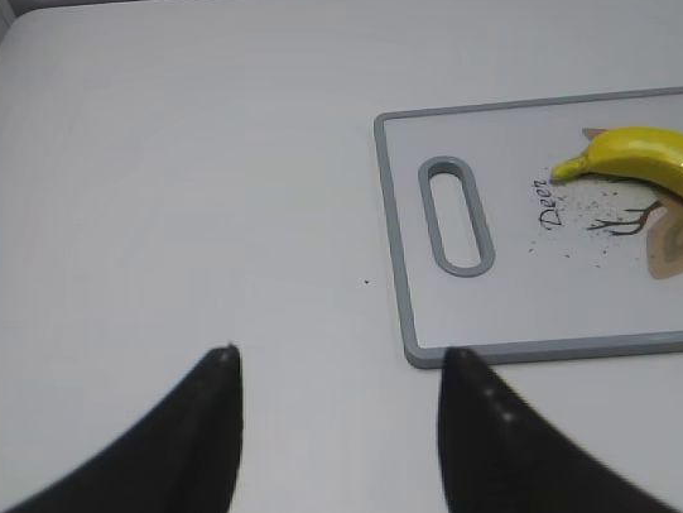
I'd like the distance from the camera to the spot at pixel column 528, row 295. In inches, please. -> 15.5 in
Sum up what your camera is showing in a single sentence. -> A yellow banana sits on a grey-rimmed white board with a deer design, on a white surface beyond two dark gripper fingers.
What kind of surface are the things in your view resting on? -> They are on a plain white tabletop.
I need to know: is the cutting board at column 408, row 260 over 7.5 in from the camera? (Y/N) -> Y
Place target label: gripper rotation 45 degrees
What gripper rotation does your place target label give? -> The label gives a gripper rotation of 45 degrees.
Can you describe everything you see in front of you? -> A white cutting board with a grey rim and a grey-edged handle slot lies on a plain white surface, running out of view on the right. A yellow banana rests on it, partly covering a printed picture with the word 'Deer'. Two dark, blurry gripper fingers show at the bottom of the view.
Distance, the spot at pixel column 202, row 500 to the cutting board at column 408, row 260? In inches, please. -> 12.9 in
